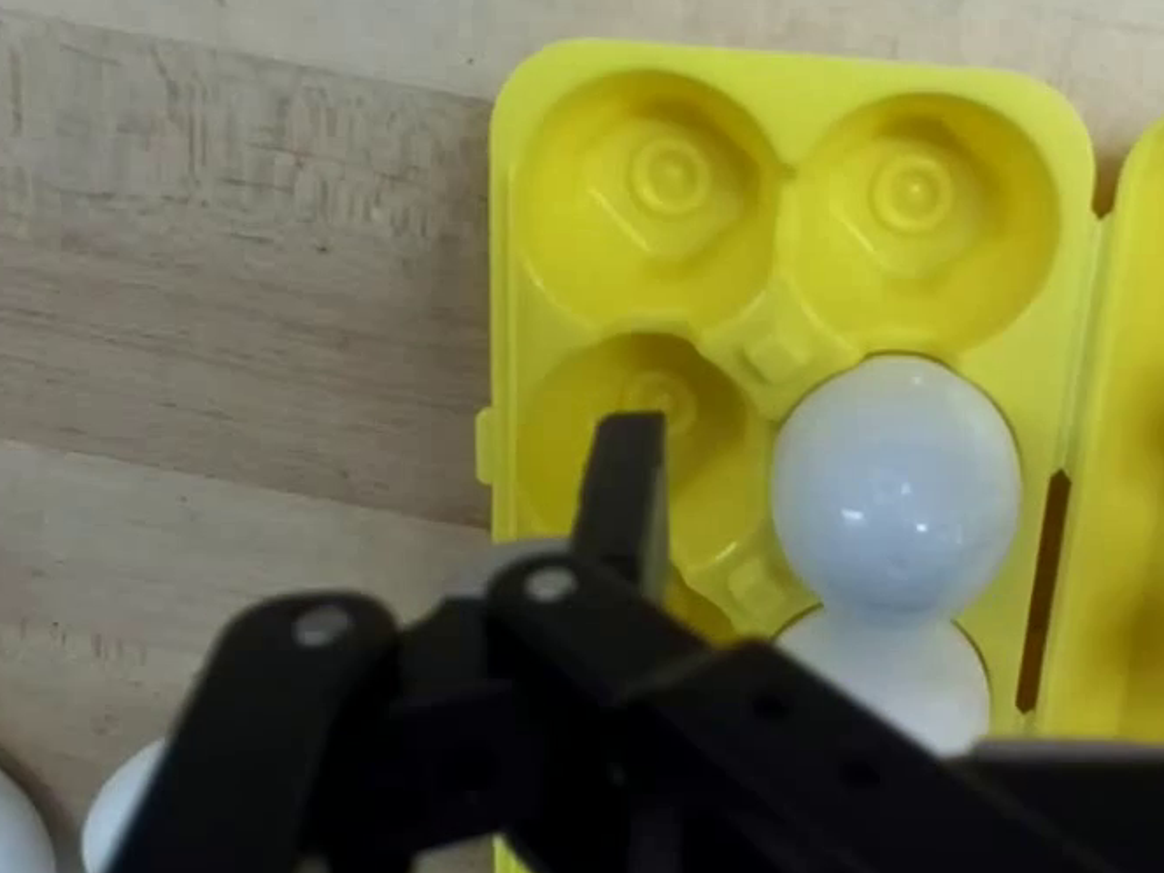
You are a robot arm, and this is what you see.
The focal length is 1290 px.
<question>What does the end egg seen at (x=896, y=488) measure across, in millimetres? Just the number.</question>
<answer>43</answer>
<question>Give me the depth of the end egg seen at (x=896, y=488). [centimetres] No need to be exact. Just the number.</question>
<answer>21</answer>
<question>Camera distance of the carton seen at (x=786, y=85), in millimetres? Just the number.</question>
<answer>212</answer>
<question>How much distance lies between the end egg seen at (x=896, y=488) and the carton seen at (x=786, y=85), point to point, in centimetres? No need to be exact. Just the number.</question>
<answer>7</answer>
